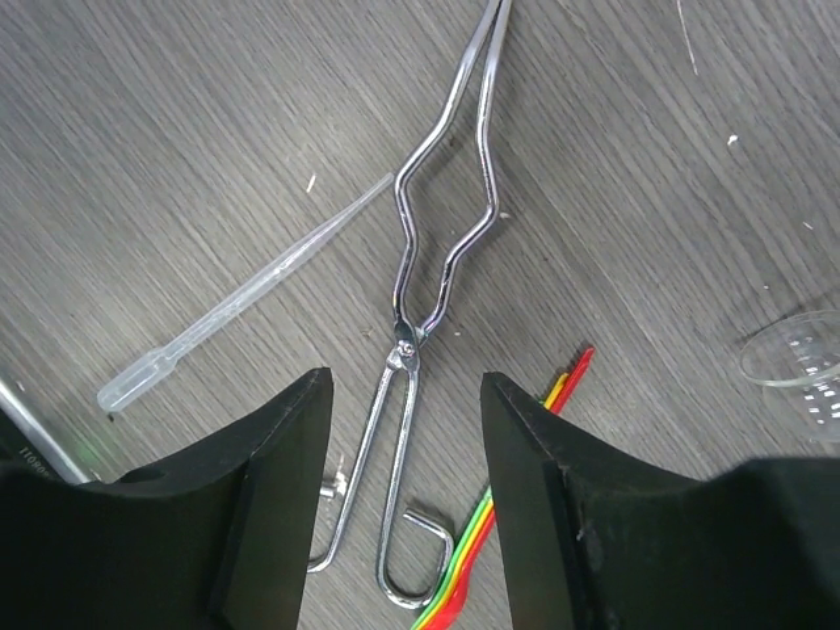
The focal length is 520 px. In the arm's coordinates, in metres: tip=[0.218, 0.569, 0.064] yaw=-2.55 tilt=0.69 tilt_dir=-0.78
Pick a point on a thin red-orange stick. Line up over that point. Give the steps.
Thin red-orange stick: at (471, 557)
Going straight down, the gripper lands at: (426, 346)
Gap right in the picture ≈ 0.019 m
Gap up in the picture ≈ -0.089 m
Picture right, in the arm's axes = (cos(yaw), sin(yaw)) = (cos(-2.55), sin(-2.55)) = (-0.830, -0.558)
Picture up, in the arm's axes = (-sin(yaw), cos(yaw)) = (0.558, -0.830)
Move = gap right × picture right + gap up × picture up = 0.019 × (-0.830, -0.558) + (-0.089) × (0.558, -0.830) = (-0.065, 0.063) m
New position = tip + move = (0.218, 0.569) + (-0.065, 0.063) = (0.153, 0.632) m
Distance to move = √((-0.065)² + 0.063²) = 0.091 m
Lined up to begin with (within 0.02 m)? 0.091 ≥ 0.02, so no
